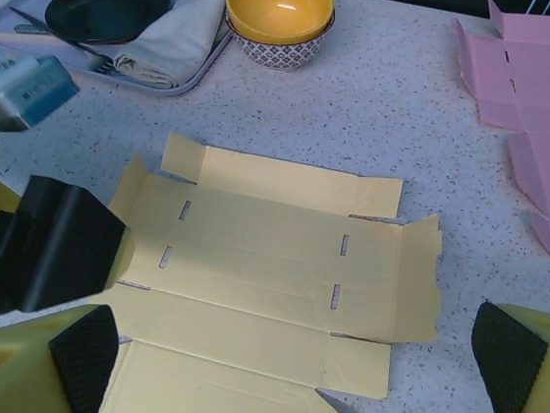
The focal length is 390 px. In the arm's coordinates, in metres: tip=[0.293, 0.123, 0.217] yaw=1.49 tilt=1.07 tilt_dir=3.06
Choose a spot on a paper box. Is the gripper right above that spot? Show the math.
Paper box: pixel (251, 267)
Where the gripper would land: (293, 404)
Offset right in the image ~ -0.034 m
Offset up in the image ~ 0.099 m
Image right, in the arm's axes = (cos(yaw), sin(yaw)) = (cos(1.49), sin(1.49)) = (0.081, 0.997)
Image up, in the arm's axes = (-sin(yaw), cos(yaw)) = (-0.997, 0.081)
Move = offset right * image right + offset up * image up = -0.034 * (0.081, 0.997) + 0.099 * (-0.997, 0.081) = (-0.101, -0.026) m
Target = tip + move = (0.293, 0.123) + (-0.101, -0.026) = (0.192, 0.097) m
Length of the move = sqrt((-0.101)**2 + (-0.026)**2) = 0.104 m
Lined up (within 0.02 m)? 0.104 >= 0.02, so no
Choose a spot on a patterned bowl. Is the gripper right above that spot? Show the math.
Patterned bowl: pixel (284, 58)
Where the gripper would land: (293, 404)
Offset right in the image ~ -0.009 m
Offset up in the image ~ 0.307 m
Image right, in the arm's axes = (cos(yaw), sin(yaw)) = (cos(1.49), sin(1.49)) = (0.081, 0.997)
Image up, in the arm's axes = (-sin(yaw), cos(yaw)) = (-0.997, 0.081)
Move = offset right * image right + offset up * image up = -0.009 * (0.081, 0.997) + 0.307 * (-0.997, 0.081) = (-0.307, 0.016) m
Target = tip + move = (0.293, 0.123) + (-0.307, 0.016) = (-0.014, 0.139) m
Length of the move = sqrt((-0.307)**2 + 0.016**2) = 0.307 m
Lined up (within 0.02 m)? 0.307 >= 0.02, so no
